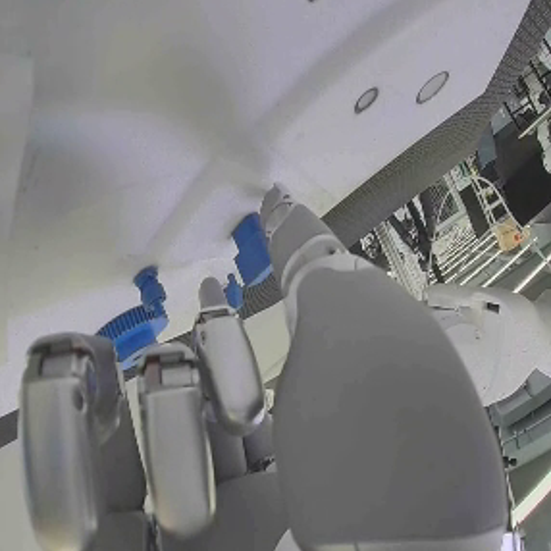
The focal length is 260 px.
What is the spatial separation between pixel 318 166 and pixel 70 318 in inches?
6.02

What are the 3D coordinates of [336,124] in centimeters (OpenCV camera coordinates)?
(2.8, -5.8, 11.4)

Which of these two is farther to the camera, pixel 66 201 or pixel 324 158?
pixel 324 158

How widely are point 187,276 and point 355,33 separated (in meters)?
0.151

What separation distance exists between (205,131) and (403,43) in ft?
0.263

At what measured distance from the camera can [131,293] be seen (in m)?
0.144

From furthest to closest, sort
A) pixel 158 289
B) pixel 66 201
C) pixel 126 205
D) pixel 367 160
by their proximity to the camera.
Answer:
pixel 367 160 → pixel 158 289 → pixel 126 205 → pixel 66 201

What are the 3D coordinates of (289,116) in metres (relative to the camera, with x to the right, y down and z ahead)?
(0.005, -0.051, 0.097)

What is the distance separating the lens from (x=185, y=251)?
0.144 meters

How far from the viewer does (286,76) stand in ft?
0.257

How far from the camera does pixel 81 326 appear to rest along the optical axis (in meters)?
0.128

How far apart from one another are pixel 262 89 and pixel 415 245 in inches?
29.61

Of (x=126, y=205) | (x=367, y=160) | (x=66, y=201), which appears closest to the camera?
(x=66, y=201)

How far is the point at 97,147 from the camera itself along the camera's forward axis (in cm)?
5.9

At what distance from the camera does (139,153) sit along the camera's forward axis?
71 millimetres

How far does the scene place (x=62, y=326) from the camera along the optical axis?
113mm

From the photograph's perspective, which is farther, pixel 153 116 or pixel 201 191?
pixel 201 191

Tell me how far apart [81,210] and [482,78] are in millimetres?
249

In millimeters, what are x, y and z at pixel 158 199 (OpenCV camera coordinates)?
(-45, -24, 95)

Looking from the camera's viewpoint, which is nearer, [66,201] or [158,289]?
[66,201]

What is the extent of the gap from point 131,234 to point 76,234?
0.026m

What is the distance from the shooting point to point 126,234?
98mm

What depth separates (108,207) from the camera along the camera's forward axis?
80 millimetres
